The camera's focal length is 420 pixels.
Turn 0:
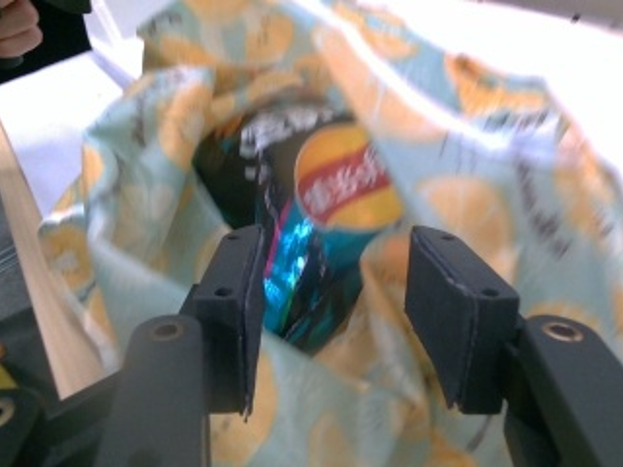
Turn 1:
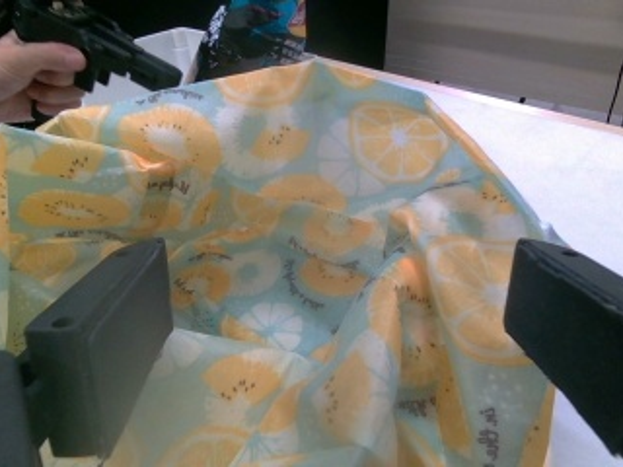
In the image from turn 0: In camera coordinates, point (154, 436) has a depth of 4.7 cm.
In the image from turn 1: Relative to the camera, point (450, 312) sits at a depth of 13.5 cm.
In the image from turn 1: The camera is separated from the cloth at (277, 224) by 21.9 cm.
